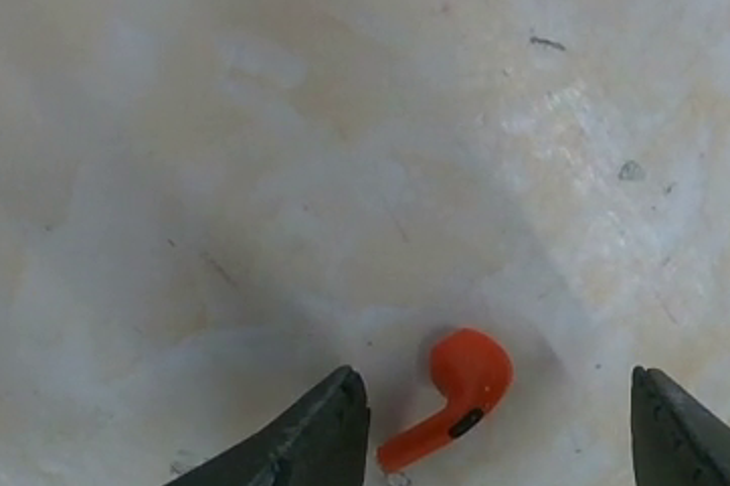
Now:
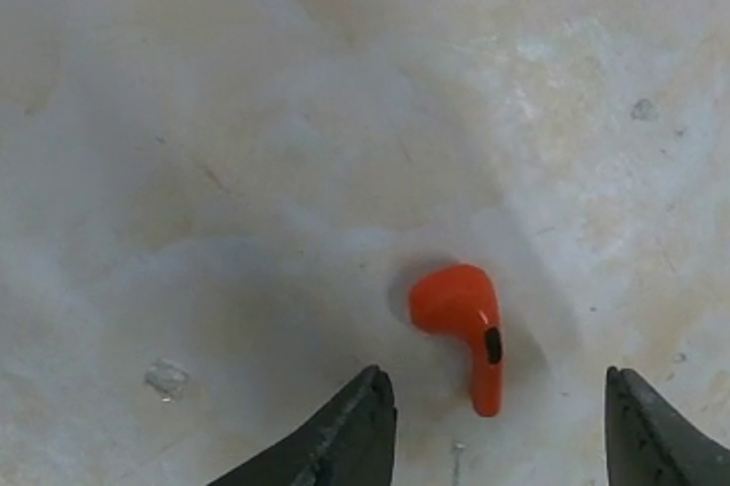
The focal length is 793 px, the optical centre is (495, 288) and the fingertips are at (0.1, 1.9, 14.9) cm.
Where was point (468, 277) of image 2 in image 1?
[474, 342]
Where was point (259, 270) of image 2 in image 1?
[273, 355]
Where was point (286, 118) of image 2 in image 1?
[287, 211]
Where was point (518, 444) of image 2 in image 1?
out of view
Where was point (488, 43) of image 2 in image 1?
[473, 123]
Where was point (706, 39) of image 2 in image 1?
[686, 98]
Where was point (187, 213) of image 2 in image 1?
[200, 308]
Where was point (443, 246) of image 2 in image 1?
[447, 318]
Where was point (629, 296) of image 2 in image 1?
[633, 351]
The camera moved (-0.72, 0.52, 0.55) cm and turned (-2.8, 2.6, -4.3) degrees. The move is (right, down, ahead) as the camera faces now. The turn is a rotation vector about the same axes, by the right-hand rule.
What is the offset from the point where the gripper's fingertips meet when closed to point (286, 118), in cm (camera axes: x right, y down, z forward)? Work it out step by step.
Same point in image 1: (287, 211)
Lens distortion: small
With the camera's turn undone = (287, 211) rotated by (2.8, -2.6, 4.3) degrees = (255, 153)
Parallax in y = 153 − 118 = 35 px
Pixels from centre = 153 − 288 = -135 px
Depth = (focal length × move down − pixels from centre × move ahead) ÷ parallax = (793 × 0.52 − (-135) × 0.55) ÷ 35 = (412.36 − (-74.25)) ÷ 35 = 486.61 ÷ 35 = 13.9 cm
Right of the camera = (x − centre x) × depth ÷ focal length = (286 − 495) × 13.9 ÷ 793 = -3.7 cm
Down from the camera = (y − centre y) × depth ÷ focal length = (118 − 288) × 13.9 ÷ 793 = -3.0 cm
From the fingertips = (right, down, depth) − fingertips = (-3.7, -3.0, 13.9) − (0.1, 1.9, 14.9) = (-3.8, -4.9, -1.0) cm
Between the fingers? no
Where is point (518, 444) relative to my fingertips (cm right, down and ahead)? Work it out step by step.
Same point in image 1: out of view, so can't triangulate
Depth ≈ 16.7 cm
Right of the camera = (x − centre x) × depth ÷ focal length = (518 − 495) × 16.7 ÷ 793 = 0.5 cm
Down from the camera = (y − centre y) × depth ÷ focal length = (444 − 288) × 16.7 ÷ 793 = 3.3 cm
From the fingertips = (right, down, depth) − fingertips = (0.5, 3.3, 16.7) − (0.1, 1.9, 14.9) = (0.4, 1.4, 1.8) cm
Between the fingers? no
